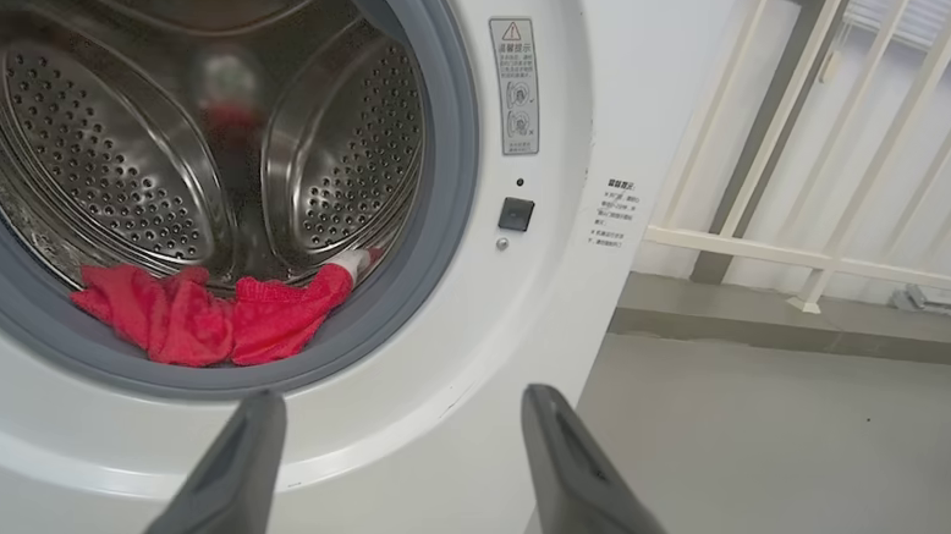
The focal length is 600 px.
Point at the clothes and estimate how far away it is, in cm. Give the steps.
Position in the image: (214, 314)
Edges: (95, 317), (332, 312)
Apparent size = √((332 - 95)² + (317 - 312)²) = 237 px
Actual size ≈ 16.7 cm
Distance from the camera = focal length × actual size / apparent size = 600 × 16.7 / 237 = 42.3 cm
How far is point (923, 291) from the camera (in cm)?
191.6
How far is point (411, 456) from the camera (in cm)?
47.3
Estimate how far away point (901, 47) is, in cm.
143.9
